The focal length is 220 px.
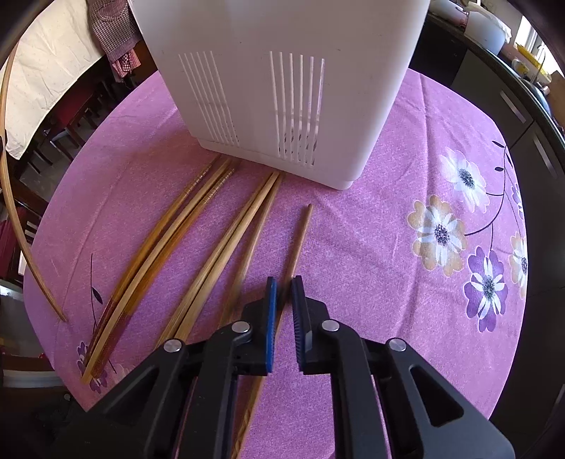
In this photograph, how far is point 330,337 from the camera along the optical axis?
73mm

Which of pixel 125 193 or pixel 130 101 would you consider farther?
pixel 130 101

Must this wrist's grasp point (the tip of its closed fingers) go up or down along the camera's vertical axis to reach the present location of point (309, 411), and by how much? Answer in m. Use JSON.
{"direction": "down", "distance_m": 0.074}

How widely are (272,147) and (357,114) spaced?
0.06 metres

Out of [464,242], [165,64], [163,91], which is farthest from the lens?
[163,91]

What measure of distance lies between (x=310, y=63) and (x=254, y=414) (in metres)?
0.19

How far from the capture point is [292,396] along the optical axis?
0.10 metres

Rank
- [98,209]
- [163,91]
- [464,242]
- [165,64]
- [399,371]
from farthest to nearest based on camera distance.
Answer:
[163,91]
[98,209]
[464,242]
[165,64]
[399,371]

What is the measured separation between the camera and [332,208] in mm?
146

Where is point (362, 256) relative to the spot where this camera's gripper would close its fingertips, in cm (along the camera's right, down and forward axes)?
(5.1, -2.1, 0.4)

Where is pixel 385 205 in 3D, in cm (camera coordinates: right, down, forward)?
(7.6, -2.0, 14.5)

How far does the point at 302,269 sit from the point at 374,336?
6.4 cm

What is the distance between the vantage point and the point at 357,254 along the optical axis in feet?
0.44

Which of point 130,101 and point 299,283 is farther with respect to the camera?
point 130,101

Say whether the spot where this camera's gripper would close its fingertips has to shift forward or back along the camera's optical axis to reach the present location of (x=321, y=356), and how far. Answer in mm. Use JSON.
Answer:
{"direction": "back", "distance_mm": 61}

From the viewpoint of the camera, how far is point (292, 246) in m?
0.14

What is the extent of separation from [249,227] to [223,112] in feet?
0.25

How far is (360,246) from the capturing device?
0.14m

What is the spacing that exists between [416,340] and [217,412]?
0.425ft

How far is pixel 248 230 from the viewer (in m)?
0.14

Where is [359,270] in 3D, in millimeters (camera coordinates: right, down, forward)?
(50, 24, 131)

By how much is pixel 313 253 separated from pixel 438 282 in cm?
9.5

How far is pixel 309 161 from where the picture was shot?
0.13 m

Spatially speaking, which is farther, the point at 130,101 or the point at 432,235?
the point at 130,101

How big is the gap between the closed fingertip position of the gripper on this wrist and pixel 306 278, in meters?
0.02

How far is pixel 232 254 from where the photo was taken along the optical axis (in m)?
0.14

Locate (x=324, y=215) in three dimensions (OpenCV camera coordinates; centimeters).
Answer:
(2.9, -1.2, 14.4)
